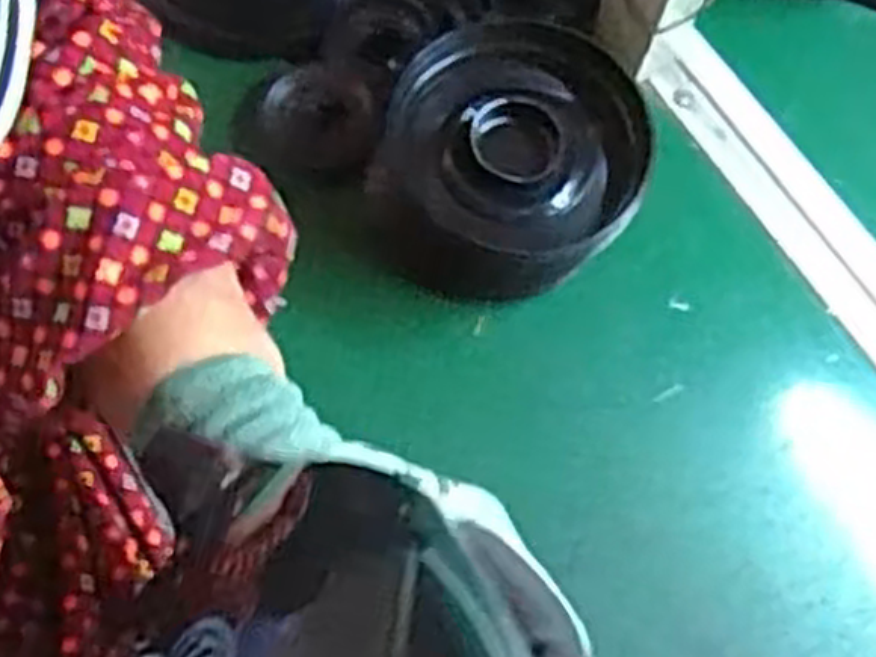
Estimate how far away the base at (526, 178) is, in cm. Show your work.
Endpoints: (366, 169), (651, 167)
True span ≈ 13.9 cm
Span in pixels = √((651 − 366)² + (169 − 167)²) = 285 px
Focal length ≈ 1180 px
Distance from the camera = focal length × true span / span in pixels = 1180 × 13.9 / 285 = 57.6 cm
